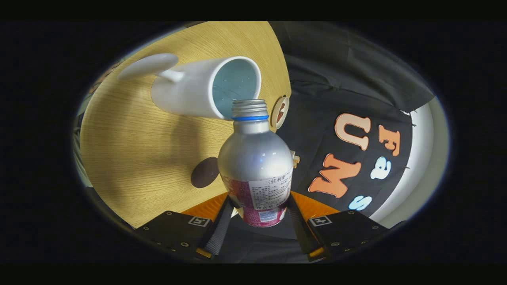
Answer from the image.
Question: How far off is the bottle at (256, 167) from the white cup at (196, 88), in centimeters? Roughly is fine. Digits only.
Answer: 8

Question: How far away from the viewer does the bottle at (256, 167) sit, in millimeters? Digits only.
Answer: 92

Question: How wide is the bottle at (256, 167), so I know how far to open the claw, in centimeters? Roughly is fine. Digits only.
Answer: 6

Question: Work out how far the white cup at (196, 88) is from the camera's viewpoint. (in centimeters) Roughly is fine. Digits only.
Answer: 7

